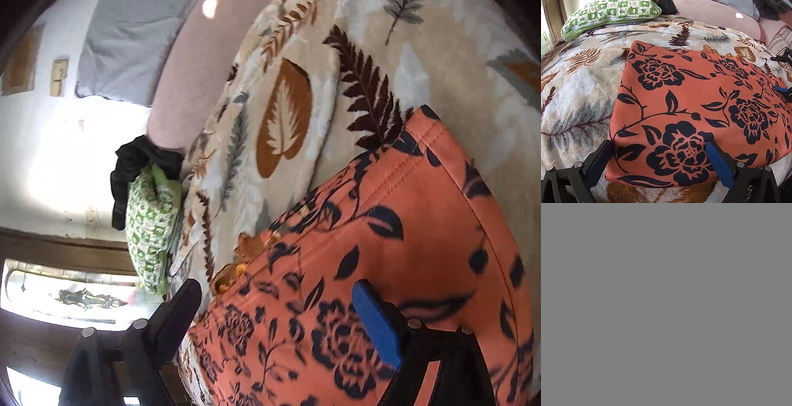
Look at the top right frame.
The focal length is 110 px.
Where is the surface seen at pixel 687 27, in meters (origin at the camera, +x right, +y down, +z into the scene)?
(0.095, -0.316, 0.408)

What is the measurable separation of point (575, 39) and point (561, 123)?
1.754 ft

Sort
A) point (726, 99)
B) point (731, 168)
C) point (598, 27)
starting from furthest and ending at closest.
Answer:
point (598, 27), point (726, 99), point (731, 168)

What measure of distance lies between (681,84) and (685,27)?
0.40 meters

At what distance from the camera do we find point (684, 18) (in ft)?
1.64

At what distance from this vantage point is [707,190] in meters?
0.10

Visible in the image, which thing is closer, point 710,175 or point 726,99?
point 710,175

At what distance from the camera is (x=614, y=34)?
0.36 m

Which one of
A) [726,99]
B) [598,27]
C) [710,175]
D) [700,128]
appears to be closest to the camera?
[710,175]

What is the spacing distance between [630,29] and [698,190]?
0.50 meters

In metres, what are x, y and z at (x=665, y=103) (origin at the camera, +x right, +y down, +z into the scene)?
(-0.001, 0.003, 0.136)

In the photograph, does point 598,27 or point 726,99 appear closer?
point 726,99

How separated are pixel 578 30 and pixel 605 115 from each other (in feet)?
1.72

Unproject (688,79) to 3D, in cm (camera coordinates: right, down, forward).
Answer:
(3.2, -3.3, 16.4)

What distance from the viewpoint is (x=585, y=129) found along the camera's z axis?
0.12 m

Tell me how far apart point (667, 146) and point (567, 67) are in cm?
33.6

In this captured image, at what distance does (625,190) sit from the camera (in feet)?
0.30

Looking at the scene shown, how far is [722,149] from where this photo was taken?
10.2cm

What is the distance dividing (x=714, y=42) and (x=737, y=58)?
0.472ft

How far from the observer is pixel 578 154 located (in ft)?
0.33

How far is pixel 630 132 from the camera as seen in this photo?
0.11 metres

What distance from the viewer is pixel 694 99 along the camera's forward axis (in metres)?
0.14
